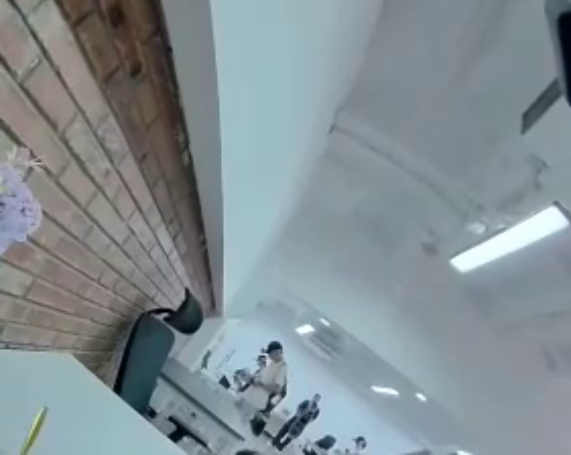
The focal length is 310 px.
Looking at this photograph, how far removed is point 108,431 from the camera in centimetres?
48.6

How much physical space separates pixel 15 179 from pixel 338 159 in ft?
10.03

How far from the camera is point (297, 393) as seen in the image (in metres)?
4.29

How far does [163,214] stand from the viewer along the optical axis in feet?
3.13

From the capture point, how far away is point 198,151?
82.1cm

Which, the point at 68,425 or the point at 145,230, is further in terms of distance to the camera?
the point at 145,230

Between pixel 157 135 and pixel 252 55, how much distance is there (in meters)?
0.28

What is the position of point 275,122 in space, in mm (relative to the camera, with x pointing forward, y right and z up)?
(1069, -22, 344)

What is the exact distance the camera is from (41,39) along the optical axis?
0.33 metres

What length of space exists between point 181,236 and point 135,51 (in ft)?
2.64

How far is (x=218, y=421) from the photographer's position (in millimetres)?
1637

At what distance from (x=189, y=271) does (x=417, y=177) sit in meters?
1.90

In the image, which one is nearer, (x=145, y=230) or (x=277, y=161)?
(x=145, y=230)

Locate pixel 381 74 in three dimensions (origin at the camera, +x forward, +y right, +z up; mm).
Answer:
(2261, 695, 1054)

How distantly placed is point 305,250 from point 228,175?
2898 mm

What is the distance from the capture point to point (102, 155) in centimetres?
55.7

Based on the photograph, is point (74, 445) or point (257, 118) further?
point (257, 118)

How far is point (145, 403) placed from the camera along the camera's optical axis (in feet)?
3.86

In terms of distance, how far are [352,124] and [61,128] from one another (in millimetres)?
2322

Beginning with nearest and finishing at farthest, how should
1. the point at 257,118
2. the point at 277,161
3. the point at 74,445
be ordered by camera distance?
the point at 74,445, the point at 257,118, the point at 277,161

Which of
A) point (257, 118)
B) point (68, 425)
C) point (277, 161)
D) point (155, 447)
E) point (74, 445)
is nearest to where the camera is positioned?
point (74, 445)

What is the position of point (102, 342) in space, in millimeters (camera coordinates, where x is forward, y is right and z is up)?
(958, -674, -421)

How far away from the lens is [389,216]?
331.7 centimetres
